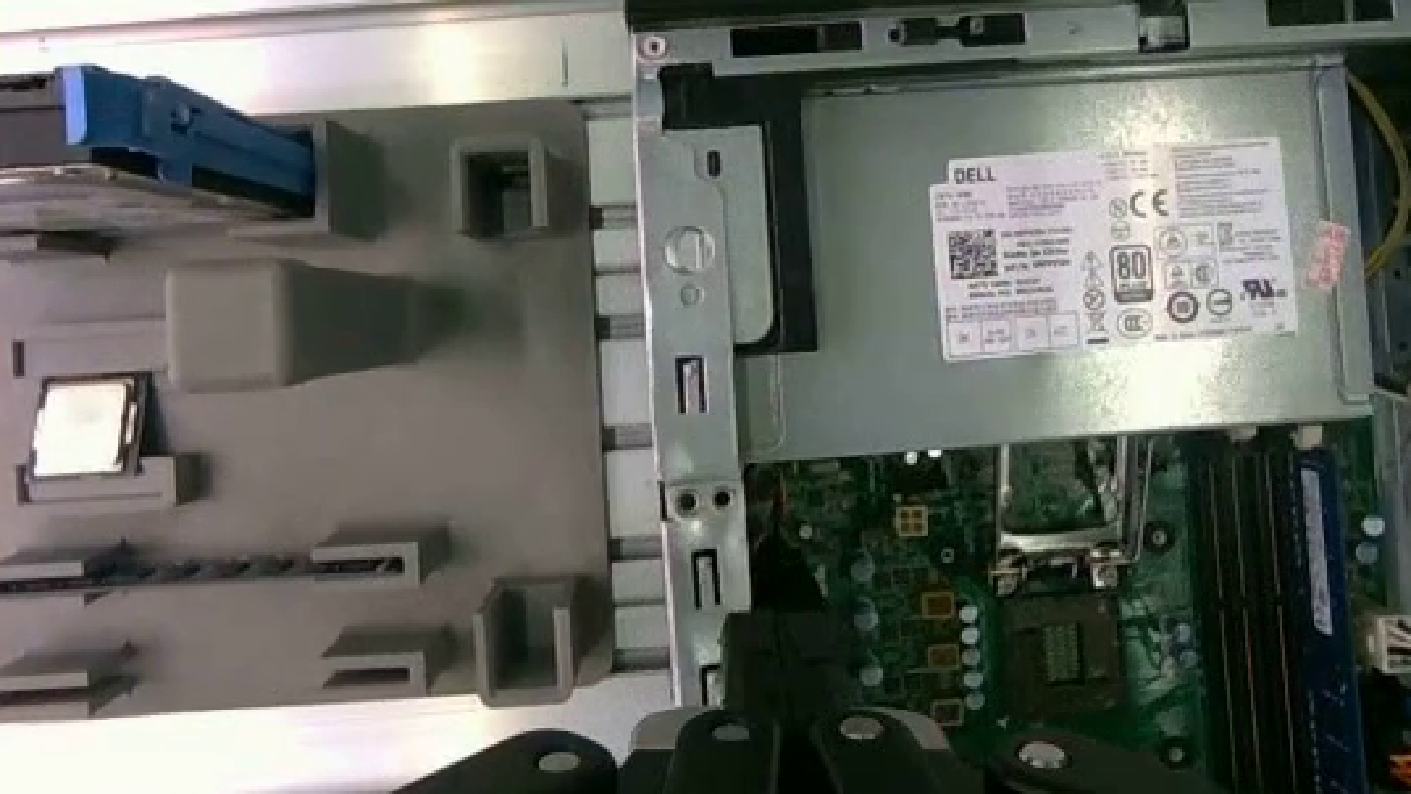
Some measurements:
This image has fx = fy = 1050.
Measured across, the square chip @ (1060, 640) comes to 38 millimeters.
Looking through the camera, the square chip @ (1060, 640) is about 357 millimeters away.
